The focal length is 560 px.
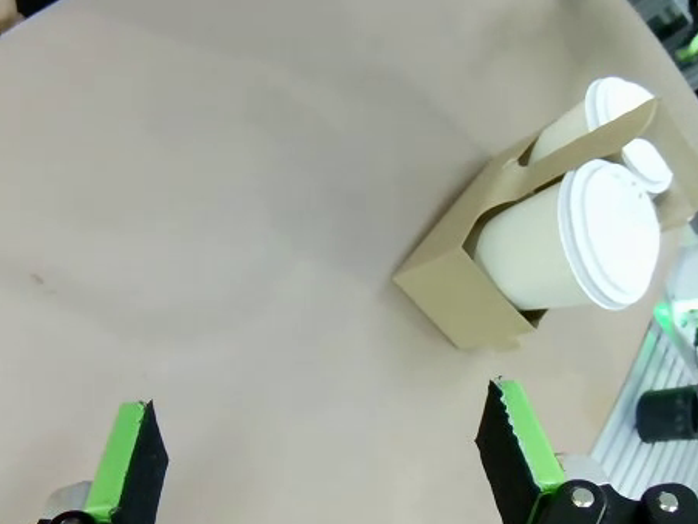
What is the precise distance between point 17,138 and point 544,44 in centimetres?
58.3

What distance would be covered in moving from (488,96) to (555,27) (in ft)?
0.685

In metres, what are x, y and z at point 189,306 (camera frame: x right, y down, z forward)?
(-0.108, 0.030, 0.366)

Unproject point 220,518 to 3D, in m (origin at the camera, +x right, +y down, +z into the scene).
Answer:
(-0.082, 0.169, 0.335)

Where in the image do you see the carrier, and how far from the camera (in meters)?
[467,302], 0.387 meters

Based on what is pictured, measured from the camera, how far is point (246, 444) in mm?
357

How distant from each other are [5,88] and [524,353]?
1.569 ft

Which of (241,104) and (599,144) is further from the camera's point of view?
(241,104)

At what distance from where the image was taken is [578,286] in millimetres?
300

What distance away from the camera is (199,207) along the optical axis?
1.275ft

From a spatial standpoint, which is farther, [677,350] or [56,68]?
[677,350]

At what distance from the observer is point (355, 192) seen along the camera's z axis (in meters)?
0.447

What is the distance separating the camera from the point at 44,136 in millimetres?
351

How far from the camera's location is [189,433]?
1.126ft

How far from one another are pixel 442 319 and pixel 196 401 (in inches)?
7.56

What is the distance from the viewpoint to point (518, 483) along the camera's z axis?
109mm

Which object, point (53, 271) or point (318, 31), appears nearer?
point (53, 271)

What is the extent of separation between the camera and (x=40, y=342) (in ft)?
1.041
